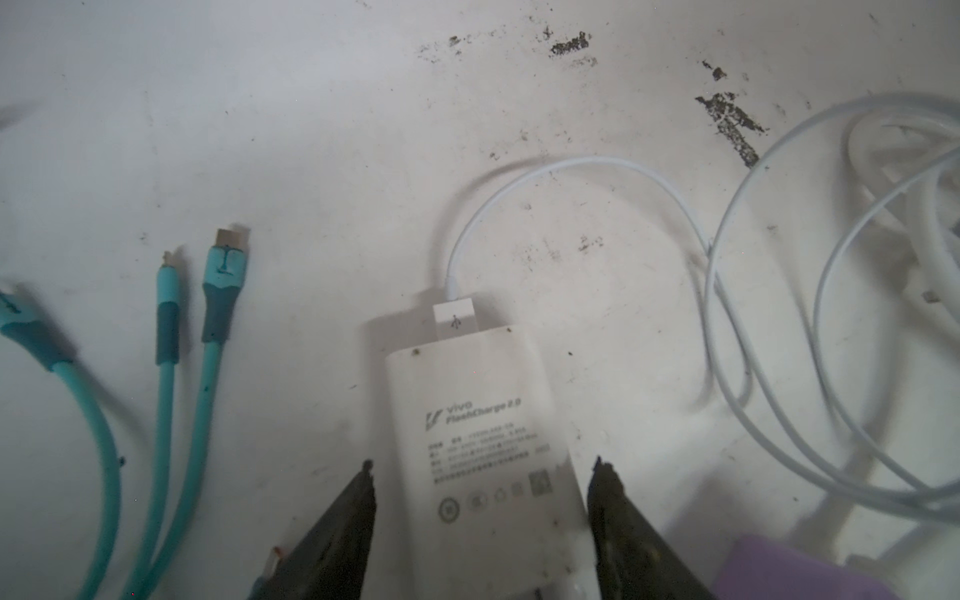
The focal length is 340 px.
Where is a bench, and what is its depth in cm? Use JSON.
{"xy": [311, 130], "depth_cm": 15.0}
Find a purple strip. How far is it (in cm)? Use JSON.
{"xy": [789, 574], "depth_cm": 8.9}
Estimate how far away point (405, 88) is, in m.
0.163
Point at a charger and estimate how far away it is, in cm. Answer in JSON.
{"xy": [483, 441], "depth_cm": 8.7}
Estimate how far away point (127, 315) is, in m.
0.117
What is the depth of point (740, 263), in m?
0.141
